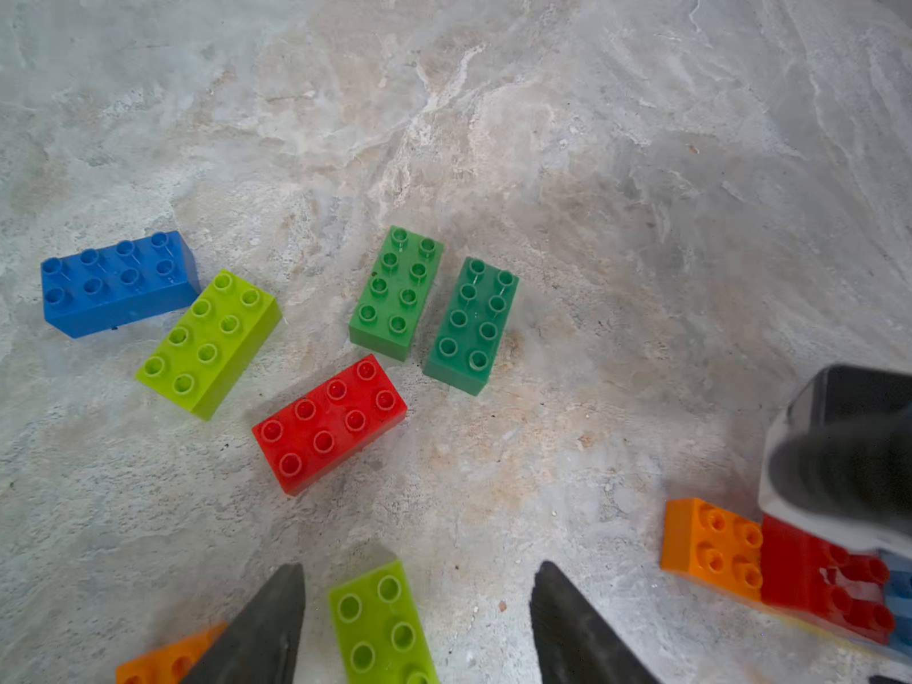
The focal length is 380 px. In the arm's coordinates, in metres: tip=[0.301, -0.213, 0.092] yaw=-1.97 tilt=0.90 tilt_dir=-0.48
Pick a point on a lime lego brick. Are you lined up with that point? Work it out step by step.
Lime lego brick: pixel (382, 628)
Where the gripper would land if lowered straight down: (403, 562)
Offset right in the picture ≈ -0.007 m
Offset up in the picture ≈ -0.020 m
Picture right, in the arm's axes = (cos(yaw), sin(yaw)) = (cos(-1.97), sin(-1.97)) = (-0.389, -0.921)
Picture up, in the arm's axes = (-sin(yaw), cos(yaw)) = (0.921, -0.389)
Move = offset right × picture right + offset up × picture up = -0.007 × (-0.389, -0.921) + (-0.020) × (0.921, -0.389) = (-0.016, 0.014) m
Goal = tip + move = (0.301, -0.213) + (-0.016, 0.014) = (0.285, -0.199) m
Length of the move = √((-0.016)² + 0.014²) = 0.021 m
Lined up (within 0.02 m)? 0.021 ≥ 0.02, so no
